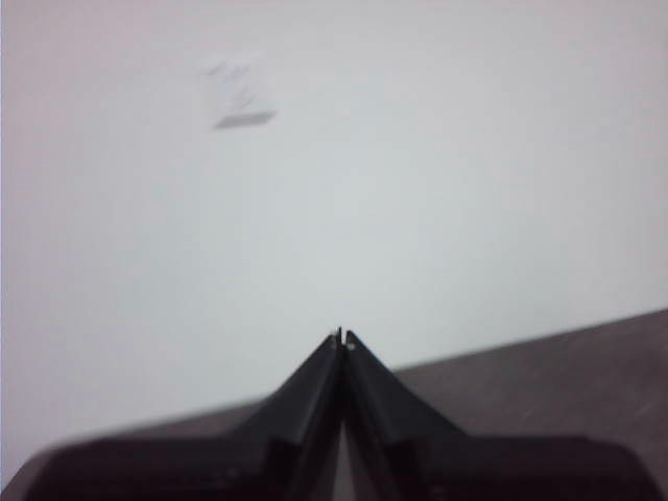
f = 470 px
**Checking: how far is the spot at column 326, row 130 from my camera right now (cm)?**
Estimated at 75.8 cm.

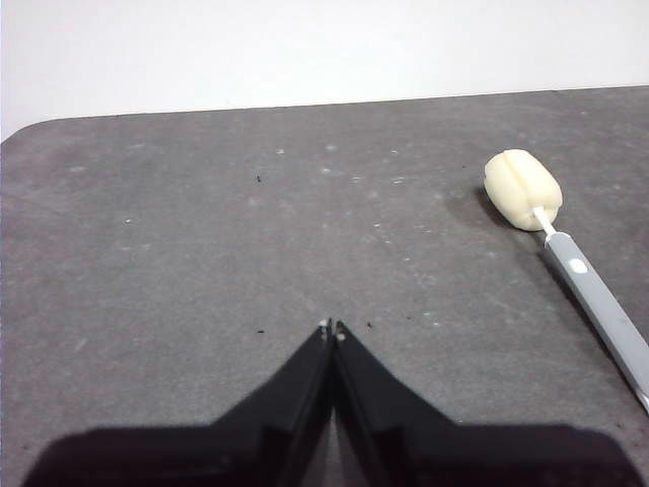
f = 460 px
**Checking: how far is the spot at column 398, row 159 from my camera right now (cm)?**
Estimated at 55.0 cm.

